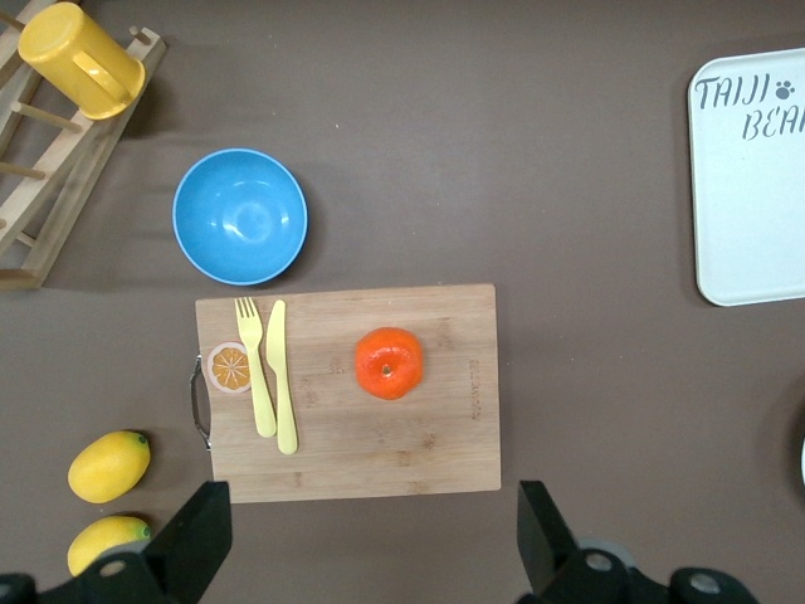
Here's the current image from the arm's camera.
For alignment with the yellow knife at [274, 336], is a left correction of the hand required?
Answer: Yes
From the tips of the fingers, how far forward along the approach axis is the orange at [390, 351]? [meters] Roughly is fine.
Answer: 0.32 m
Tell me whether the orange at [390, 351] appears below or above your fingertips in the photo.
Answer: Above
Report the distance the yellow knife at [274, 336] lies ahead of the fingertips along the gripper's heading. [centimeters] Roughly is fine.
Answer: 37 cm
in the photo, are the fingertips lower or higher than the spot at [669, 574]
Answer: Higher
